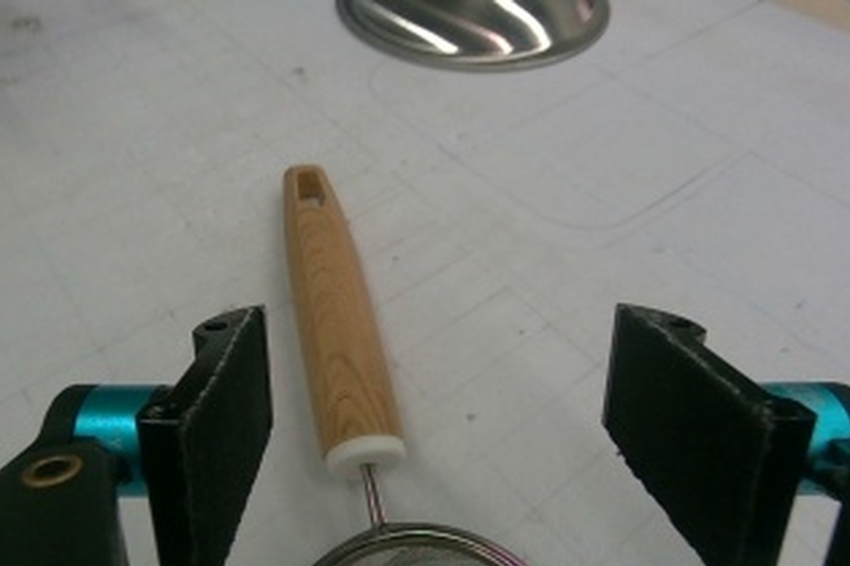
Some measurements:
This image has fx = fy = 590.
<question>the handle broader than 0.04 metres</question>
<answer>no</answer>
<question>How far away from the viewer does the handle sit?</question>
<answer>0.155 metres</answer>
